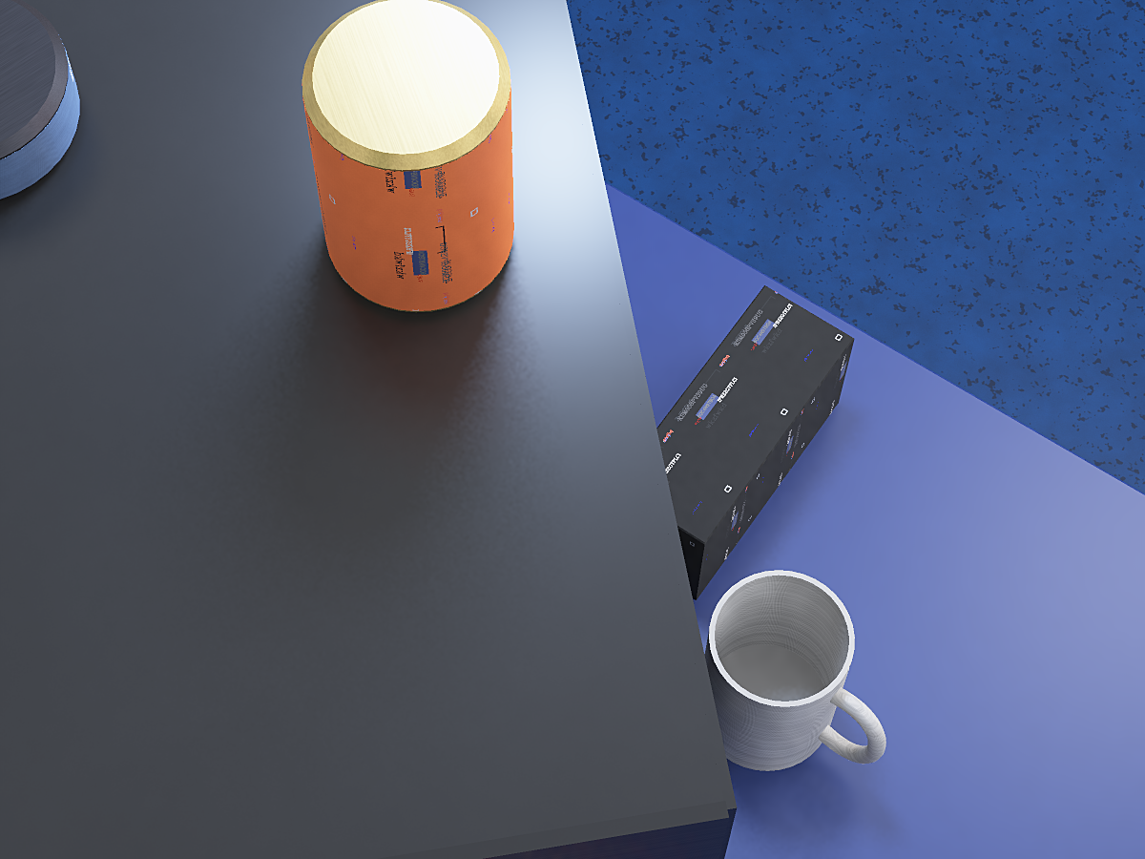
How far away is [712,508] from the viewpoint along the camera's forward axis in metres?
1.339

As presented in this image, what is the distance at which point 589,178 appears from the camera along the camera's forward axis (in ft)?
3.099

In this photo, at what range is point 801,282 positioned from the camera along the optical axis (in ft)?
7.535

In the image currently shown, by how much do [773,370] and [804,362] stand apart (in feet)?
0.064

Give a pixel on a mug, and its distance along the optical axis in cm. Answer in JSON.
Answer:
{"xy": [784, 661], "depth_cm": 138.6}

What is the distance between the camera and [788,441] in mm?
1384

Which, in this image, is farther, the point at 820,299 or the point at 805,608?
the point at 820,299

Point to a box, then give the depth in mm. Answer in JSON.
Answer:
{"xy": [747, 424], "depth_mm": 1363}

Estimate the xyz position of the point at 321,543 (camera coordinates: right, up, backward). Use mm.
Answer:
(-93, -42, -873)

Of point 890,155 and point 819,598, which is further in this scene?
point 890,155

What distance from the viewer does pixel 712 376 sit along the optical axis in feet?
4.515

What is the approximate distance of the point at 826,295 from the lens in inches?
90.19

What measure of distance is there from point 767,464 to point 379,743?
1.848ft

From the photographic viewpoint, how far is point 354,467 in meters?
0.887

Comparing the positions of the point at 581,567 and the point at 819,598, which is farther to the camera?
the point at 819,598

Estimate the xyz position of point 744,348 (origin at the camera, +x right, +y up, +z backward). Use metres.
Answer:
(0.101, 0.047, -1.384)

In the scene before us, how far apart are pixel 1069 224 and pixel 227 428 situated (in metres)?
1.577

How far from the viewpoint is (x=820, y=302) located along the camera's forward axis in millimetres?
2288

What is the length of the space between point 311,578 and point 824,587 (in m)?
0.486
